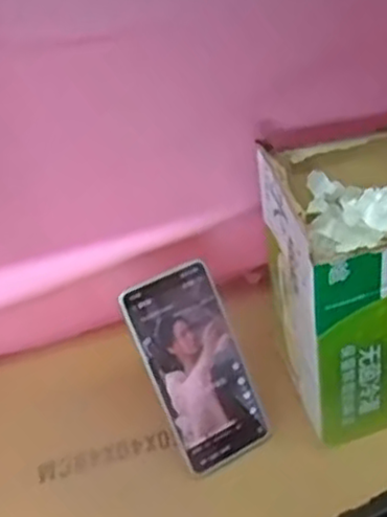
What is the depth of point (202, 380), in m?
0.602
